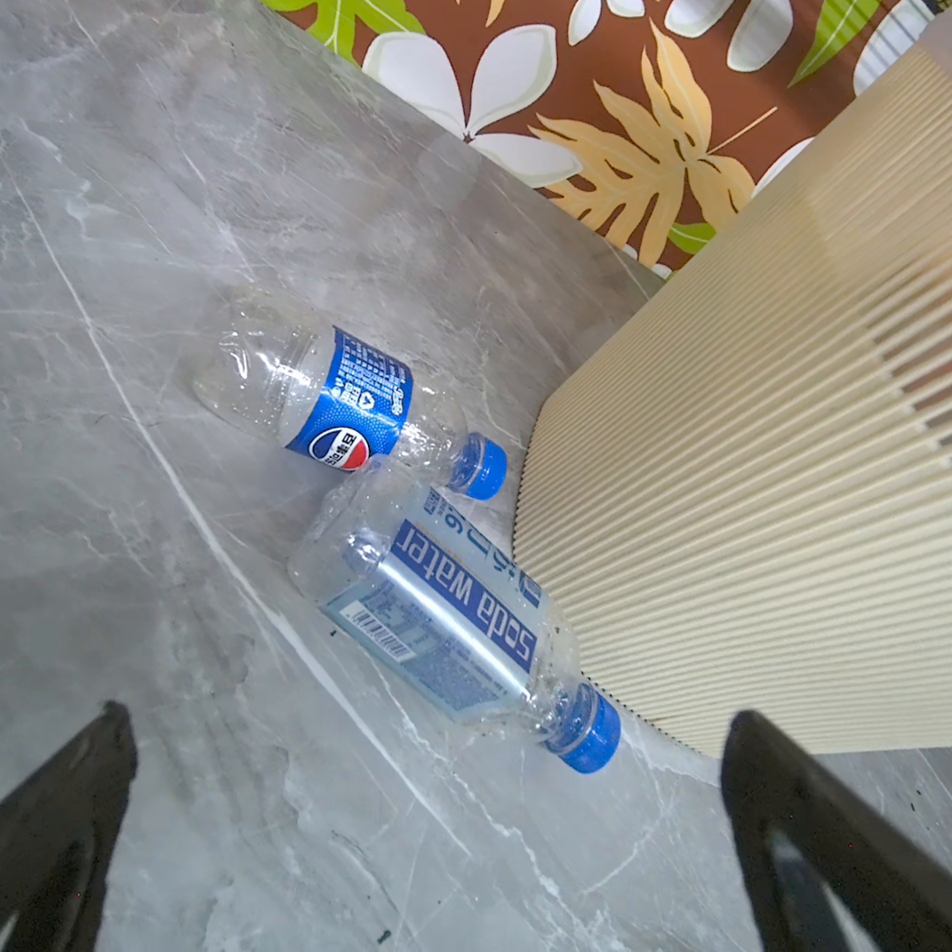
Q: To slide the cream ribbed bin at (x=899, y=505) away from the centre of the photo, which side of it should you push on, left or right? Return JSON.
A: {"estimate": "left"}
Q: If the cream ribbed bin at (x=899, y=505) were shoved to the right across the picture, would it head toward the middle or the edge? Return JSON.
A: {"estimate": "the edge"}
